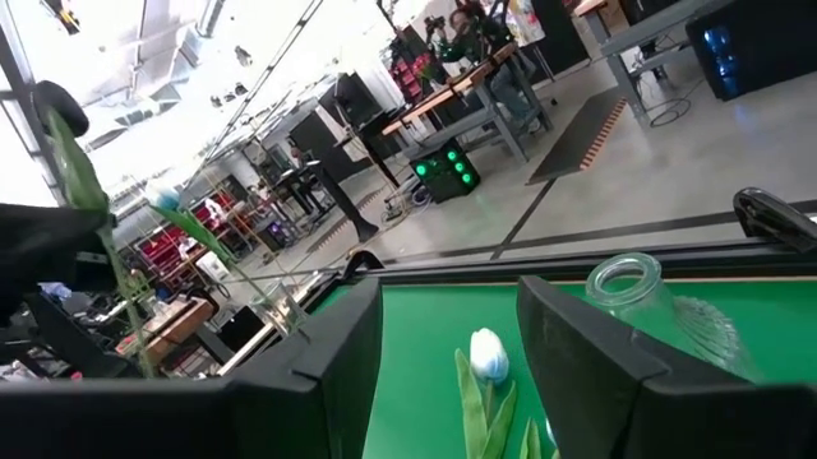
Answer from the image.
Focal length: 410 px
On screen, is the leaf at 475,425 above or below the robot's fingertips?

Below

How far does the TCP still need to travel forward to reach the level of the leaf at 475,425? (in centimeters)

13.3 centimeters

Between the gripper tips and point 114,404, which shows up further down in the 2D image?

Point 114,404

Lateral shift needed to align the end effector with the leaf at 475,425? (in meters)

Right by 0.039 meters

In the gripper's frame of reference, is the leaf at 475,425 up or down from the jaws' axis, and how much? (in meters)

Down by 0.182 meters

